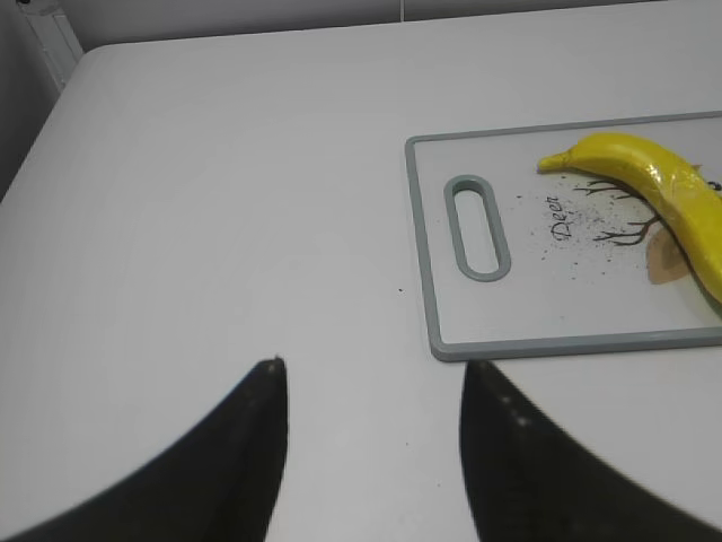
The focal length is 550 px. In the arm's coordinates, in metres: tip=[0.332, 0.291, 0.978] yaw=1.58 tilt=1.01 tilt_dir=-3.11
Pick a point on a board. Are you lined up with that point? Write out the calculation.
Board: at (564, 339)
Going straight down, the gripper lands: below the image
Offset right in the image ≈ 0.125 m
Offset up in the image ≈ 0.135 m
Image right, in the arm's axes = (cos(yaw), sin(yaw)) = (cos(1.58), sin(1.58)) = (-0.009, 1.000)
Image up, in the arm's axes = (-sin(yaw), cos(yaw)) = (-1.000, -0.009)
Move = offset right × image right + offset up × image up = 0.125 × (-0.009, 1.000) + 0.135 × (-1.000, -0.009) = (-0.136, 0.124) m
Goal = tip + move = (0.332, 0.291) + (-0.136, 0.124) = (0.196, 0.415) m
Length of the move = √((-0.136)² + 0.124²) = 0.184 m
Lined up (within 0.02 m)? 0.184 ≥ 0.02, so no
